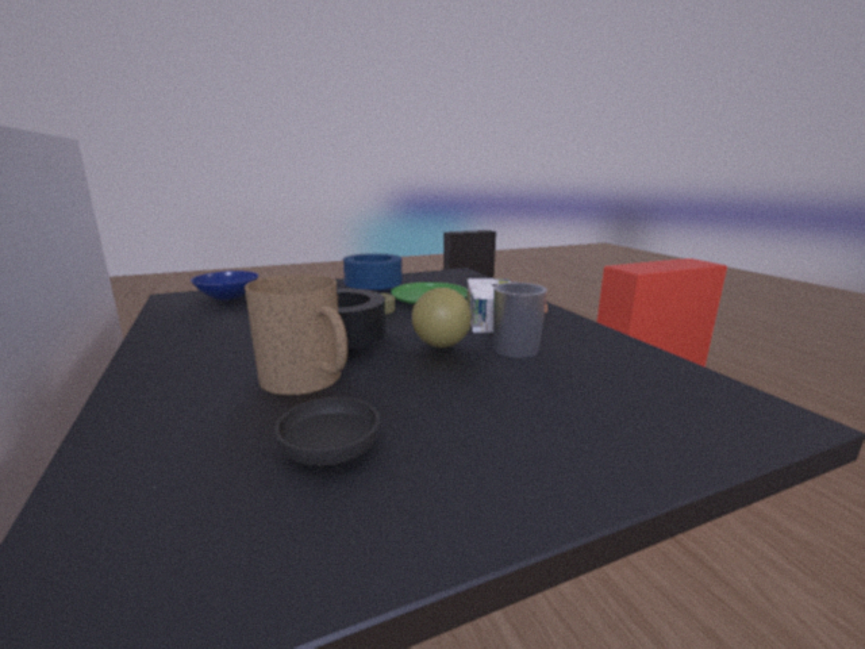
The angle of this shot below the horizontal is 19°.
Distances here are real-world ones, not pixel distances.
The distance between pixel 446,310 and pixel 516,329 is 84 mm.
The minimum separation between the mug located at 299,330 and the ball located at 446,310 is 99 mm.
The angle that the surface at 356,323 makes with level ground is 90°.
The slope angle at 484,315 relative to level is 90°.
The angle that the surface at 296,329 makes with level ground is 89°.
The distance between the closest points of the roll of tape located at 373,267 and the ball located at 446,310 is 265 mm.
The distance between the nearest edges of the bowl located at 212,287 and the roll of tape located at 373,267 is 153 mm.
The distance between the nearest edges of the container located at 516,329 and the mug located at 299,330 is 184 mm.
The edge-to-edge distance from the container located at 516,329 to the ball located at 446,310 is 26 mm.
